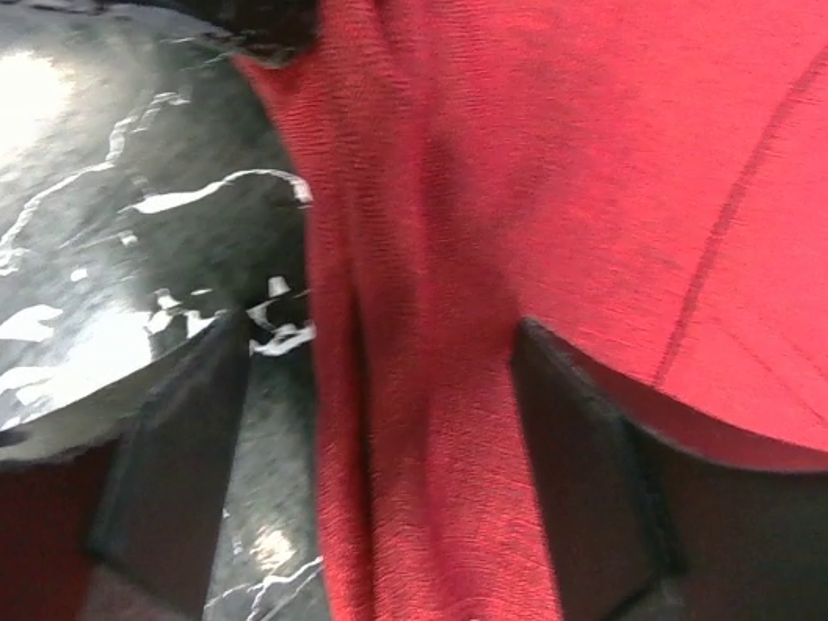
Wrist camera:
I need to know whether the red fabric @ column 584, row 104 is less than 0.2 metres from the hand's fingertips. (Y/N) Y
